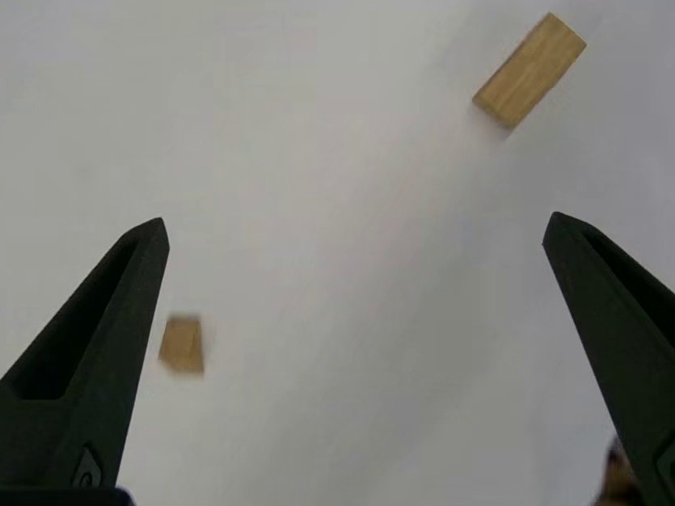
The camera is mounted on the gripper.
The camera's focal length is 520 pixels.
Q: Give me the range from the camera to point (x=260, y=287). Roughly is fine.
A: 15 inches
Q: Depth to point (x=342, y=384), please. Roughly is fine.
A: 15 inches
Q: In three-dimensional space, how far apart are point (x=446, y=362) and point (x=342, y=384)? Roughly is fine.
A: 3 inches
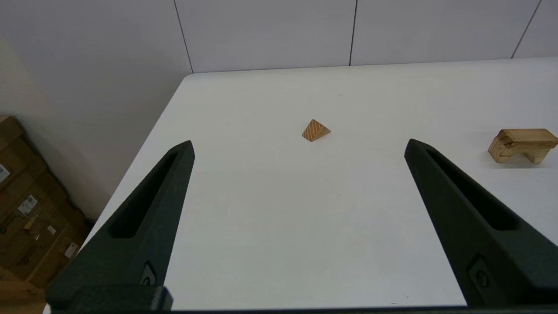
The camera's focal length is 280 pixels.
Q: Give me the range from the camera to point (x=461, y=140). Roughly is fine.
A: 18 inches
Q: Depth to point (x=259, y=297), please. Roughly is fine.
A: 11 inches
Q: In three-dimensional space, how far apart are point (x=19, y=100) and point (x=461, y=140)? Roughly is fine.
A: 44 inches
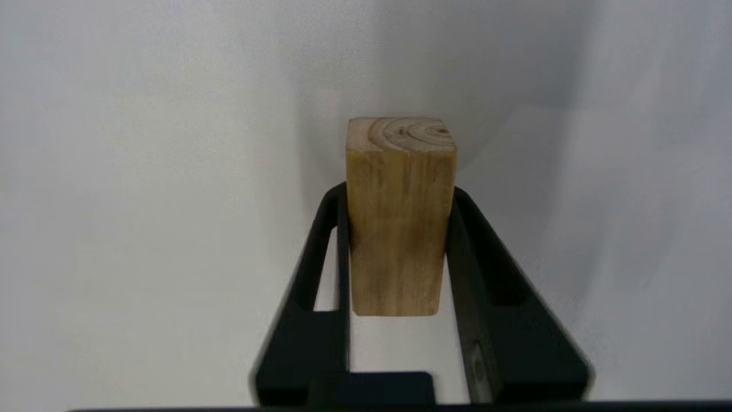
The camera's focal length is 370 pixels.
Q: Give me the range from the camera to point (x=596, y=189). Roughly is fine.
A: 5 inches
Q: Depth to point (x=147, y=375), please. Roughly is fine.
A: 8 inches
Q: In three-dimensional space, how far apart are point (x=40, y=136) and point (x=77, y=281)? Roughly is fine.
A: 3 inches
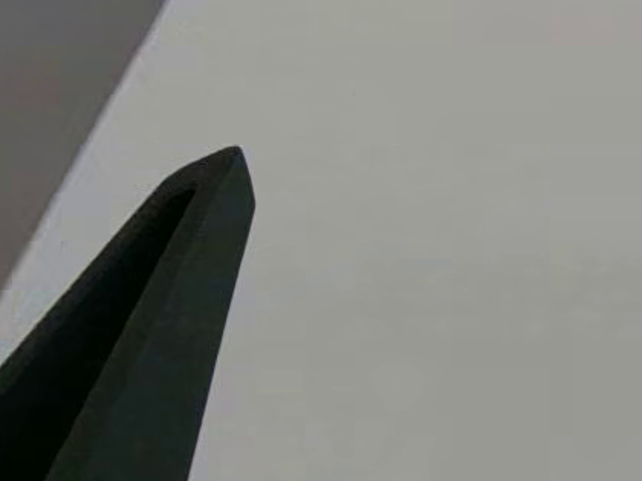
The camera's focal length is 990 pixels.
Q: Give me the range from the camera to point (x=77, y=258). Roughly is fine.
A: 19 inches
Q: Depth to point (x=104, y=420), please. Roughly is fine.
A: 3 inches
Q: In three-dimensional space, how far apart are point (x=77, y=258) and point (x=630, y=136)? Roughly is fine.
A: 10 inches
